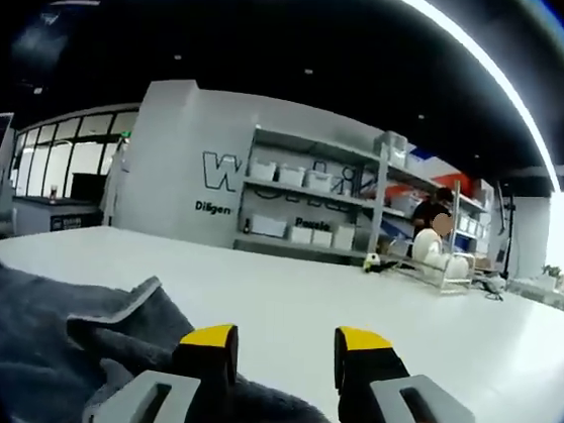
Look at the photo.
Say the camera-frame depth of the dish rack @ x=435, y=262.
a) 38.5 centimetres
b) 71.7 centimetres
b) 71.7 centimetres
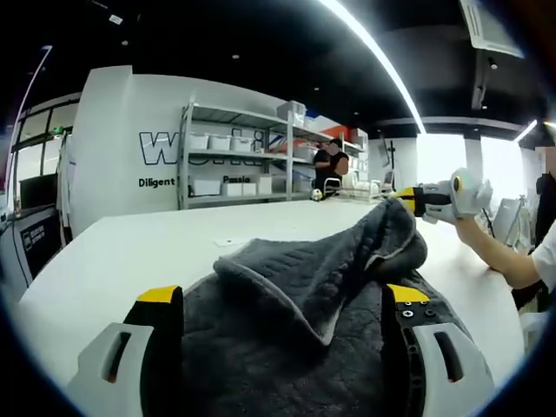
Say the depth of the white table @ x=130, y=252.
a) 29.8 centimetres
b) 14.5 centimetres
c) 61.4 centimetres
a) 29.8 centimetres
